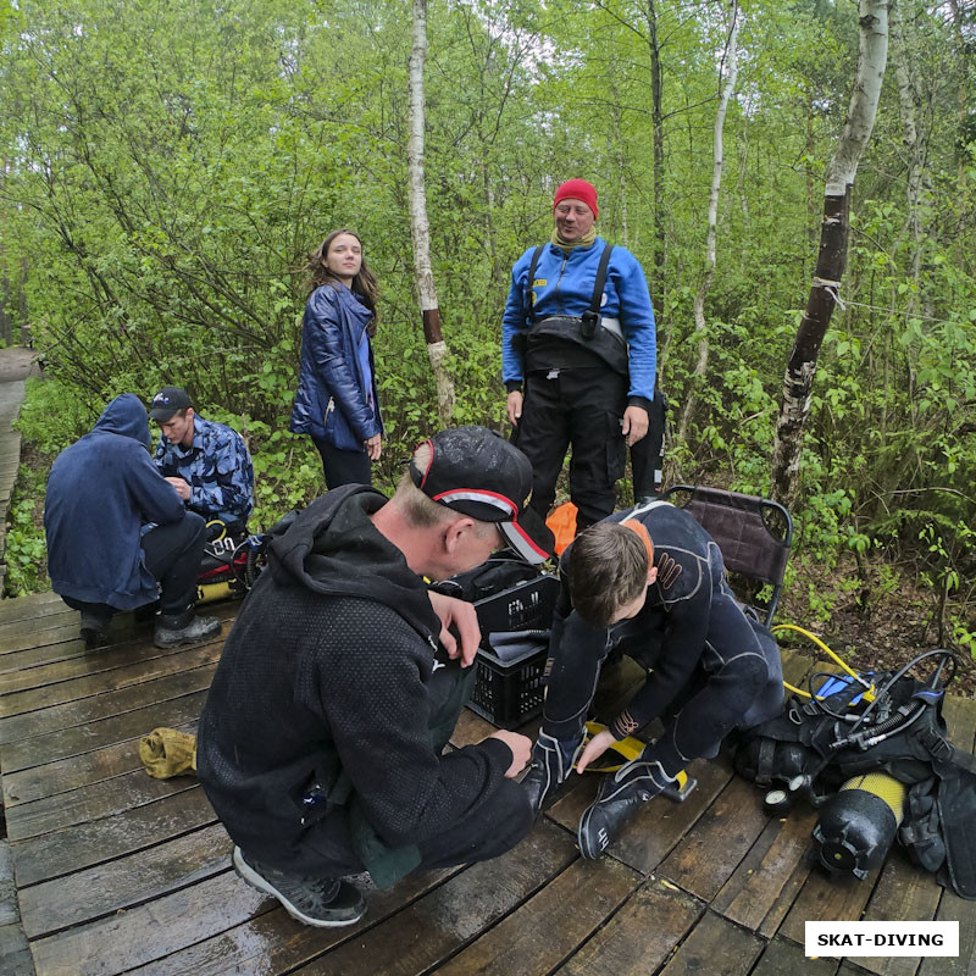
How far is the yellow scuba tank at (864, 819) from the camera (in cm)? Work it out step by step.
Edge pixels: (860, 775), (860, 879)
Actual size ≈ 30.8 cm
Size in the image = 879 − 775 = 104 px
Focal length ≈ 660 px
Distance = focal length × actual size / size in the image = 660 × 30.8 / 104 = 195.5 cm
